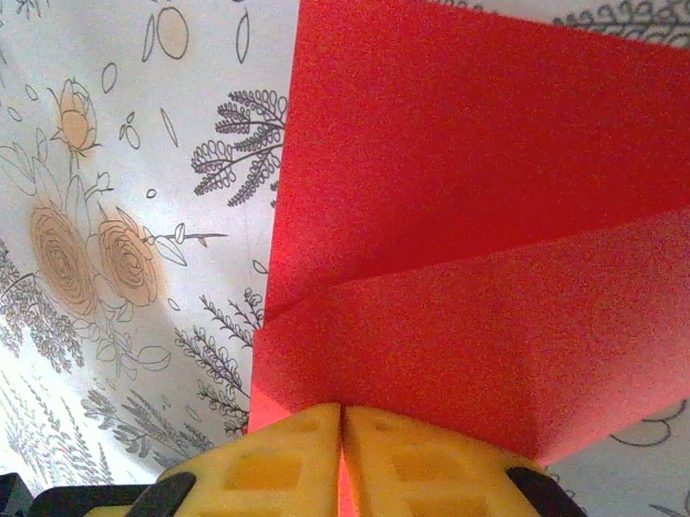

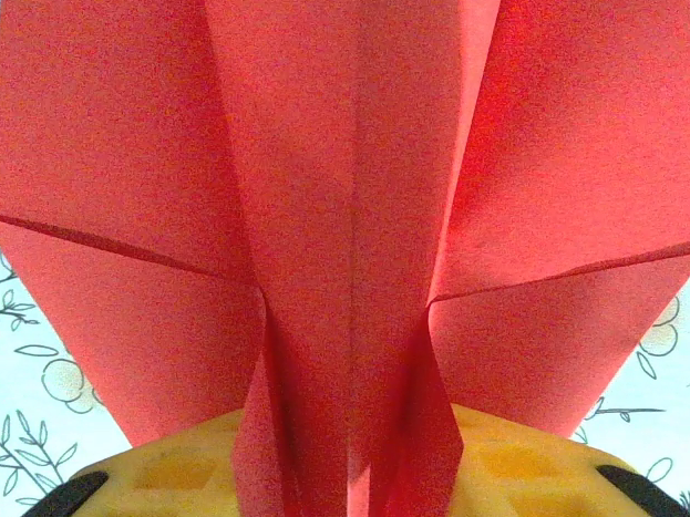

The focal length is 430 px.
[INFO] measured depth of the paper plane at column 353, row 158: 6.6 cm
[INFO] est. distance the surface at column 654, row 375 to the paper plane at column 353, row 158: 8.5 cm
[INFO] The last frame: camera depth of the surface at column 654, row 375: 9.6 cm
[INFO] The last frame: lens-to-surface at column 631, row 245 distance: 7.9 cm
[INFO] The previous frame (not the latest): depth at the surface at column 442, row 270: 6.6 cm
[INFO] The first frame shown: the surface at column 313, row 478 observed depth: 6.1 cm
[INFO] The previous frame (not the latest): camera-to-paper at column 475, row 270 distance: 6.3 cm
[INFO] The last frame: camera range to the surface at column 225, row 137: 7.7 cm
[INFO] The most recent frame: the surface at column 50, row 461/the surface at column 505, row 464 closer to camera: the surface at column 505, row 464
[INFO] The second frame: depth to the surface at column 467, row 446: 6.8 cm
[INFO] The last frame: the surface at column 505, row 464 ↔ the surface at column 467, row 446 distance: 0.7 cm
